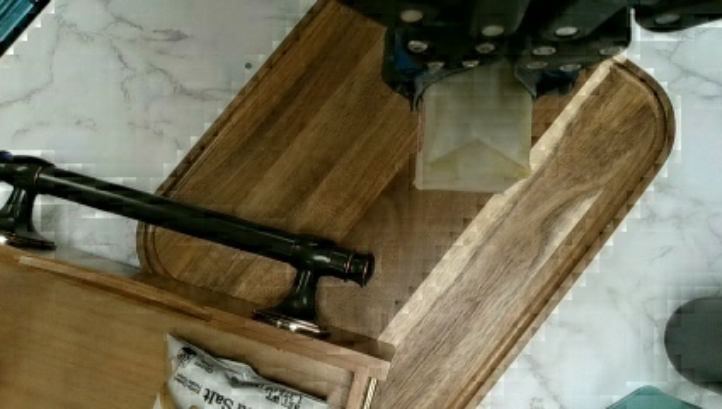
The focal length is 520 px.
[request] Give me the range from the camera to the board at pixel <324, 161>. Roughly is fine.
[reply] That's 0.45 meters.
[request] Find the distance between the surface at <210, 256> and the camera. Roughly is fine.
[reply] I'd estimate 0.44 meters.
[request] How far is the board at pixel <324, 161> away from the surface at <486, 387>? Roughly is fine.
[reply] My estimate is 0.22 meters.
